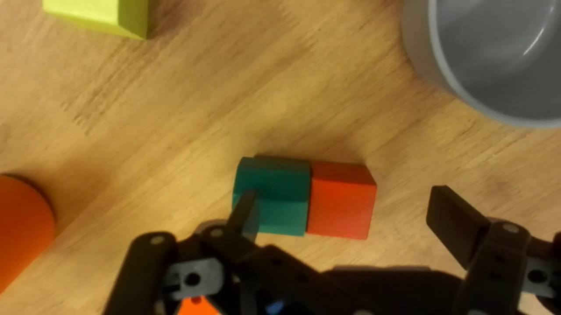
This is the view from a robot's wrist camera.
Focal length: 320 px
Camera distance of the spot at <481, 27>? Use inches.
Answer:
6.2 inches
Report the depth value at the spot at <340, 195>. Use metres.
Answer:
0.162 metres
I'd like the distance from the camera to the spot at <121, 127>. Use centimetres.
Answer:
18.7 centimetres
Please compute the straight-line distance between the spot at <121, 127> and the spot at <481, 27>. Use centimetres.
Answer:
19.9 centimetres
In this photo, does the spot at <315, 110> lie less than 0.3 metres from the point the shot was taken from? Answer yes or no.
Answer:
Yes
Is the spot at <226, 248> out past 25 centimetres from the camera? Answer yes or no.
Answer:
No
